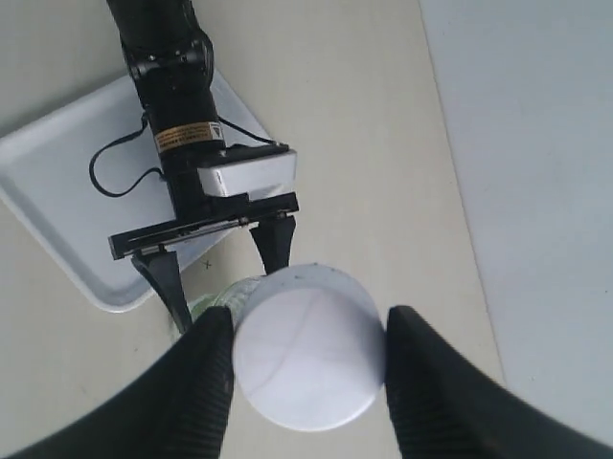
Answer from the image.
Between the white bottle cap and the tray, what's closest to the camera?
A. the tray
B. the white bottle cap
B.
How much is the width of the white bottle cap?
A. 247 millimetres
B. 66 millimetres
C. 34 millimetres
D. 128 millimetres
C.
